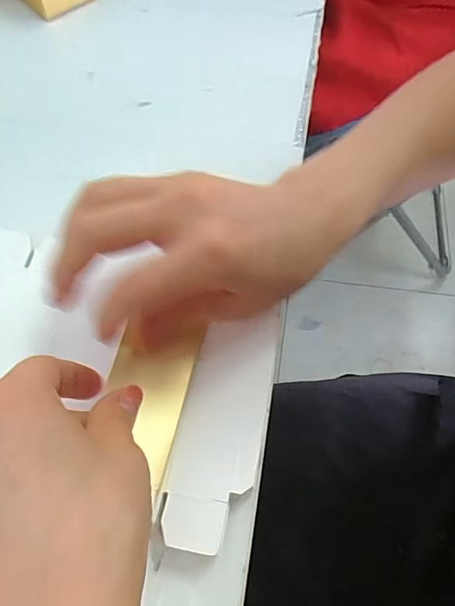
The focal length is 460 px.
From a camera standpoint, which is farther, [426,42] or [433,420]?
[426,42]

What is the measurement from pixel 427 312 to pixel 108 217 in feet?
3.45

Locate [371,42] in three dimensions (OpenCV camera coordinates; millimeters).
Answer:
(202, -359, 704)

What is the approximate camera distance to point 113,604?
11.6 centimetres

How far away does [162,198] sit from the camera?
0.21 meters

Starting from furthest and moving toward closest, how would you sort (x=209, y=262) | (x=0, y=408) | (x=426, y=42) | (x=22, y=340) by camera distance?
1. (x=426, y=42)
2. (x=22, y=340)
3. (x=209, y=262)
4. (x=0, y=408)

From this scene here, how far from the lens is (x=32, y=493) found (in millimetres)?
127

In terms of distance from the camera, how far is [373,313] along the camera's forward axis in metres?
1.11

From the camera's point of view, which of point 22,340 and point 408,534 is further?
point 408,534

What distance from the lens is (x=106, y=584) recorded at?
11.8cm

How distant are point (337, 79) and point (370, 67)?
0.158 feet

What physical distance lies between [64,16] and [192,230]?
0.36 metres

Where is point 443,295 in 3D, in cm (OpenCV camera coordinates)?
(51.9, -1.2, 113.5)

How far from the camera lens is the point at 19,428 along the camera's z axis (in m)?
0.14

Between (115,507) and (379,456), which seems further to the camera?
(379,456)

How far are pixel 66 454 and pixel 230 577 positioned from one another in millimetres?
113

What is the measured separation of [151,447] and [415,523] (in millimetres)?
236

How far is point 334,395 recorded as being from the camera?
405 millimetres

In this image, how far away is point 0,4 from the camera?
46.3cm

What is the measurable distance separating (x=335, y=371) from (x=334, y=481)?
0.66 metres

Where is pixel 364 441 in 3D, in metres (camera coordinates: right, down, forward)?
(0.111, 0.114, 0.367)

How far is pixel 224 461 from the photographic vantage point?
21.9cm

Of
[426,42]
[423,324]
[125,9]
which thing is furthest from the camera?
[423,324]
